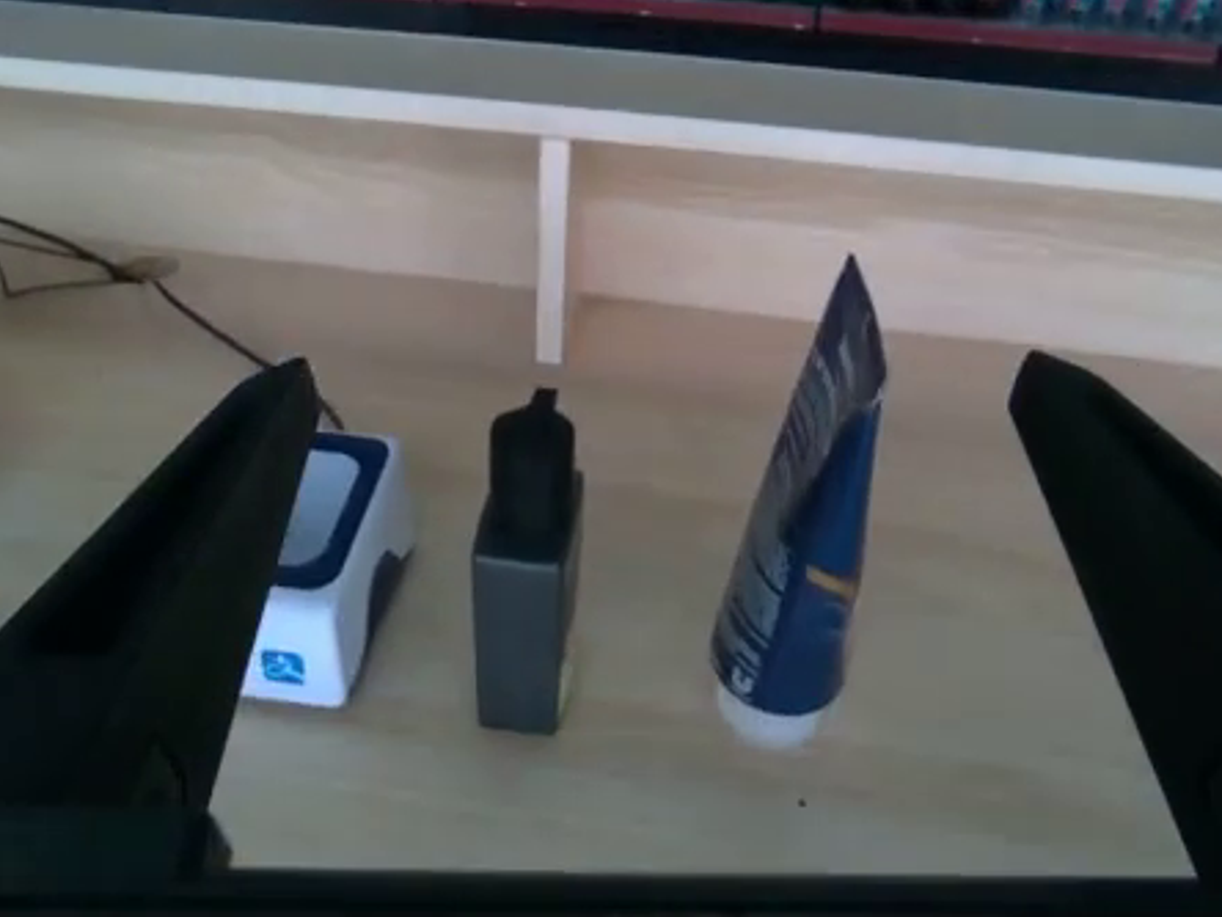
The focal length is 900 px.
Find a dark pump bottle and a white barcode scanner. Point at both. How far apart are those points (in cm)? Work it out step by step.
Dark pump bottle: at (527, 601), depth ≈ 31.9 cm
White barcode scanner: at (323, 574), depth ≈ 35.9 cm
Offset across the image ≈ 8.5 cm
Depth offset = 35.9 - 31.9 = 4.0 cm
Total distance = √(offset across the image² + depth offset²) = √(8.5² + 4.0²) = 9.4 cm
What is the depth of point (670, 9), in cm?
182.5
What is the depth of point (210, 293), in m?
0.624
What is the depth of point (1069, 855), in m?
0.315
